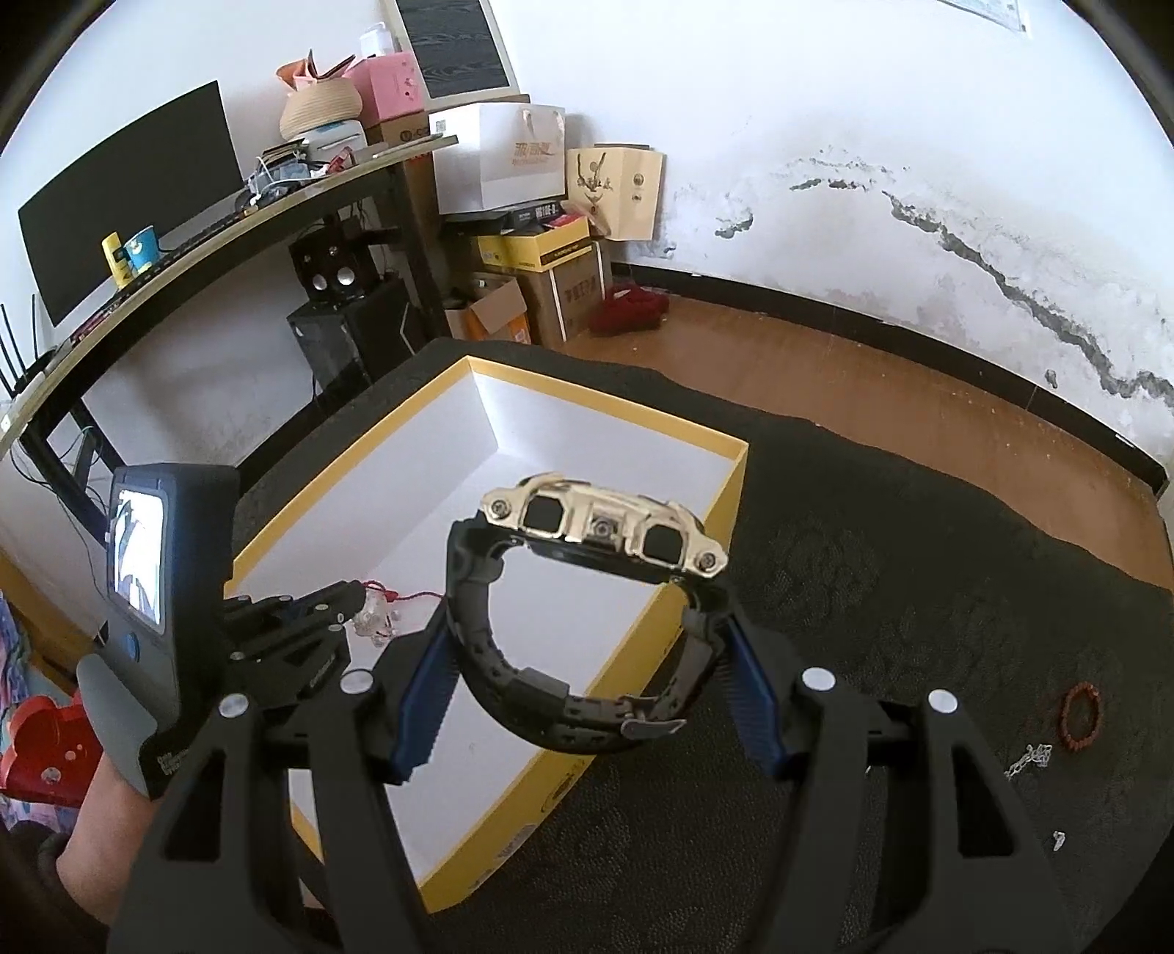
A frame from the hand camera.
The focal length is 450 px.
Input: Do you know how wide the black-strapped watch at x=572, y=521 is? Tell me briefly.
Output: In reality, the black-strapped watch at x=572, y=521 is 2.4 inches wide.
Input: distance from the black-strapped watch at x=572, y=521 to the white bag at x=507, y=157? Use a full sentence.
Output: The white bag at x=507, y=157 lies at a distance from the black-strapped watch at x=572, y=521 of about 53.1 inches.
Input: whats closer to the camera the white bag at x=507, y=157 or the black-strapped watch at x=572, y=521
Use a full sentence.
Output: Of the two, the white bag at x=507, y=157 and the black-strapped watch at x=572, y=521, the one nearest the camera is the black-strapped watch.
